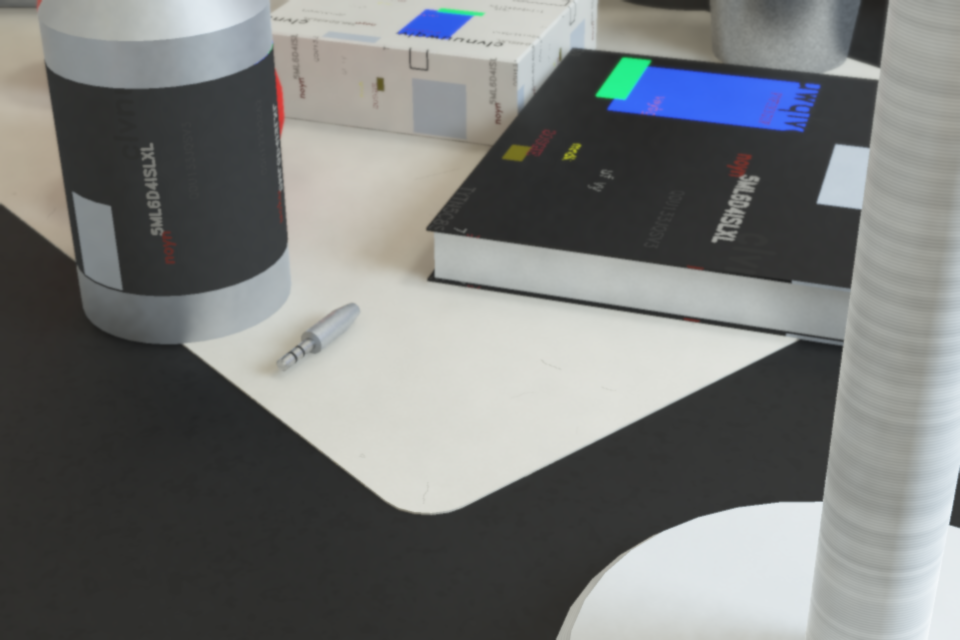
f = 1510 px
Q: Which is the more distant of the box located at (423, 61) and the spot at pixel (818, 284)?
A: The box located at (423, 61)
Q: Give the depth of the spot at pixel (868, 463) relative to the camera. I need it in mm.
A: 248 mm
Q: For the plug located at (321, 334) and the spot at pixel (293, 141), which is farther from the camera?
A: The spot at pixel (293, 141)
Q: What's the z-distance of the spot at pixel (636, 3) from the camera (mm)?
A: 669 mm
